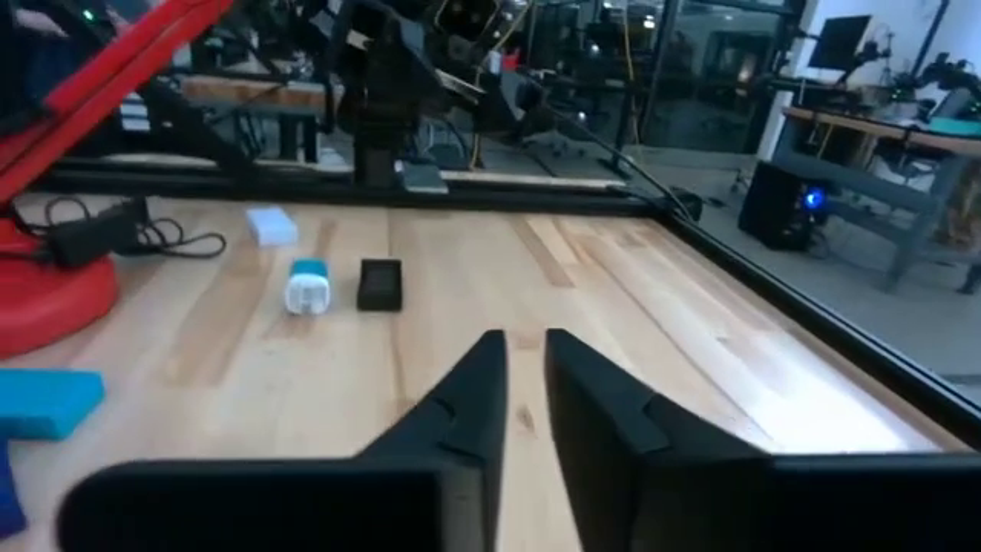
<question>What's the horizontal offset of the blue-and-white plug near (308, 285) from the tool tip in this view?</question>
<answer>left: 139 millimeters</answer>
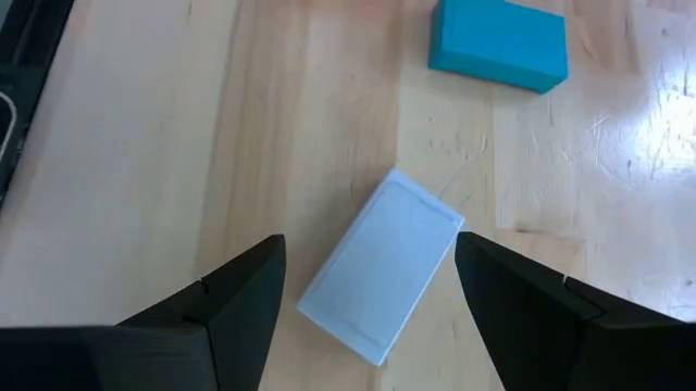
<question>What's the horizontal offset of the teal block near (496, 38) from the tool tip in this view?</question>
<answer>right: 56 millimeters</answer>
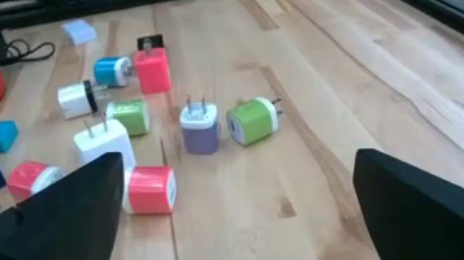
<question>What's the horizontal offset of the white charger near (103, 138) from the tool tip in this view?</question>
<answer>left: 96 millimeters</answer>
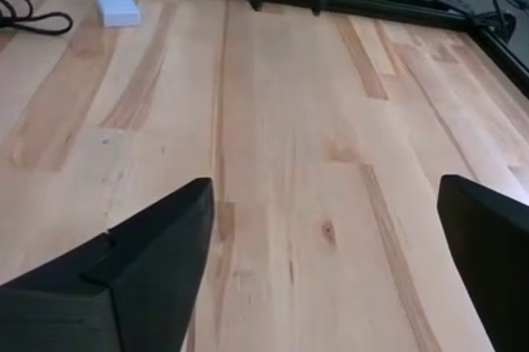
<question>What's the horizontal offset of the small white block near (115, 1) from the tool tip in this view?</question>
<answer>left: 199 millimeters</answer>
